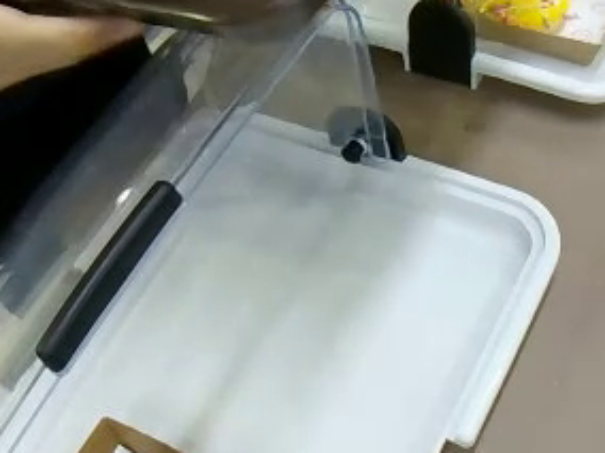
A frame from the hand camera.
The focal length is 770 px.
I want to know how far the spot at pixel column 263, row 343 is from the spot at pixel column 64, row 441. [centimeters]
14.8
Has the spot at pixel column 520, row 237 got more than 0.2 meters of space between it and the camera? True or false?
True.
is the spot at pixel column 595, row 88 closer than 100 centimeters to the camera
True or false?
True.
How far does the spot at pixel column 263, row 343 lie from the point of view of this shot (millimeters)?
499
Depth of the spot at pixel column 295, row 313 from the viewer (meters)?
0.507
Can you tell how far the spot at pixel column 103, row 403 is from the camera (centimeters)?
49.4
